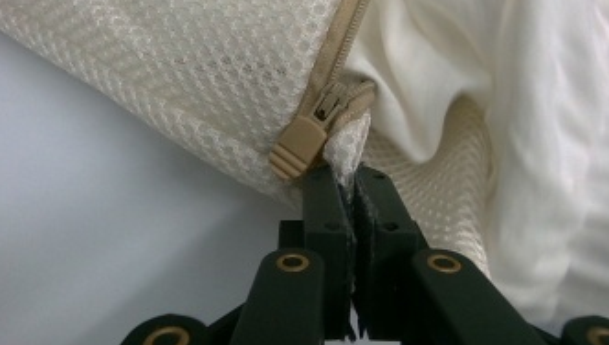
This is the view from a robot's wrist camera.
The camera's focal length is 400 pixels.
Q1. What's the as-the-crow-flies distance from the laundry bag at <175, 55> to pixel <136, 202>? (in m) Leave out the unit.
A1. 0.05

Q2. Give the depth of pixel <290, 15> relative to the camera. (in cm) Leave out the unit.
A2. 10

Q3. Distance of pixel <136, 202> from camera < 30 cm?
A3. Yes.

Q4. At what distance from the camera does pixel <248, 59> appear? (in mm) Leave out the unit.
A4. 99

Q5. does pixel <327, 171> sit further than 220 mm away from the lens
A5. No.

